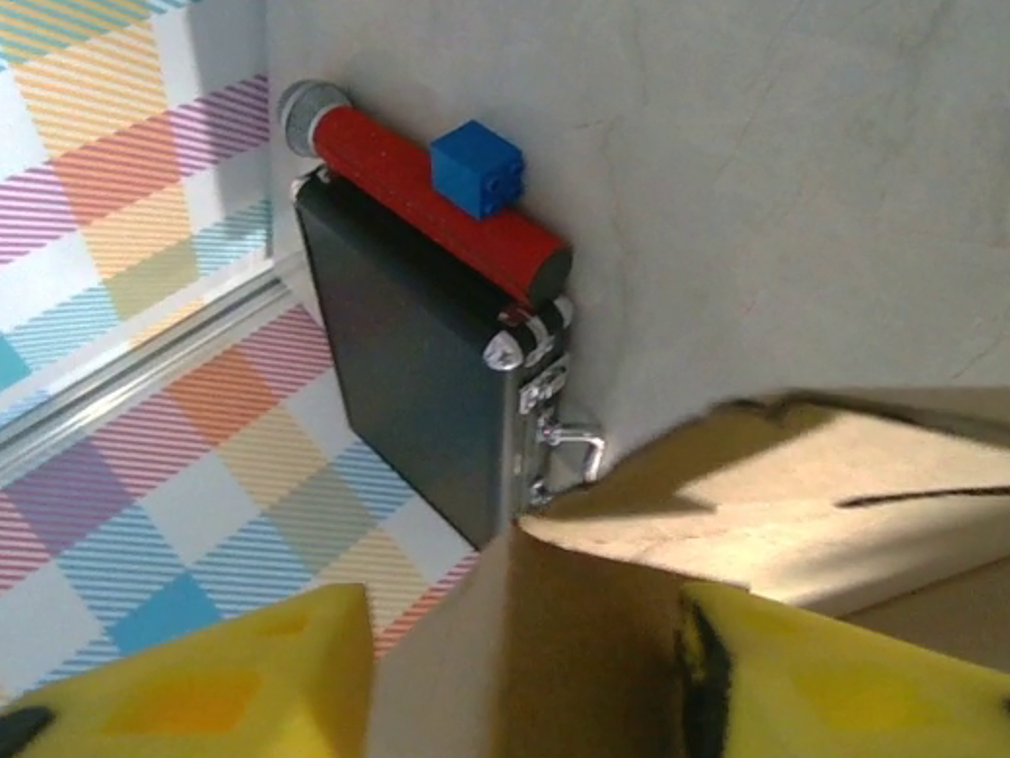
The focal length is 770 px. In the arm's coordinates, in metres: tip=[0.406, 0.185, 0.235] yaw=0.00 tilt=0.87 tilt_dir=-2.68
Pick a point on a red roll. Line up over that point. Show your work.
Red roll: at (414, 187)
Going straight down, the gripper lands at: (524, 622)
Offset right in the image ≈ -0.282 m
Offset up in the image ≈ -0.167 m, ignoring height (the point only appears above the landing spot because of the viewpoint)
Image right, in the arm's axes = (cos(yaw), sin(yaw)) = (cos(0.00), sin(0.00)) = (1.000, 0.000)
Image up, in the arm's axes = (-sin(yaw), cos(yaw)) = (0.000, 1.000)
Move = offset right × image right + offset up × image up = -0.282 × (1.000, 0.000) + (-0.167) × (0.000, 1.000) = (-0.282, -0.167) m
Goal = tip + move = (0.406, 0.185) + (-0.282, -0.167) = (0.124, 0.018) m
Length of the move = √((-0.282)² + (-0.167)²) = 0.328 m
Already lined up (within 0.02 m)? 0.328 ≥ 0.02, so no
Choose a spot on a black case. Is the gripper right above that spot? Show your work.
Black case: at (414, 372)
Going straight down, the gripper lands at: (524, 622)
Offset right in the image ≈ -0.269 m
Offset up in the image ≈ -0.296 m, ignoring height (the point only appears above the landing spot because of the viewpoint)
Image right, in the arm's axes = (cos(yaw), sin(yaw)) = (cos(0.00), sin(0.00)) = (1.000, 0.000)
Image up, in the arm's axes = (-sin(yaw), cos(yaw)) = (0.000, 1.000)
Move = offset right × image right + offset up × image up = -0.269 × (1.000, 0.000) + (-0.296) × (0.000, 1.000) = (-0.269, -0.296) m
Goal = tip + move = (0.406, 0.185) + (-0.269, -0.296) = (0.137, -0.111) m
Length of the move = √((-0.269)² + (-0.296)²) = 0.400 m
Lined up (within 0.02 m)? 0.400 ≥ 0.02, so no
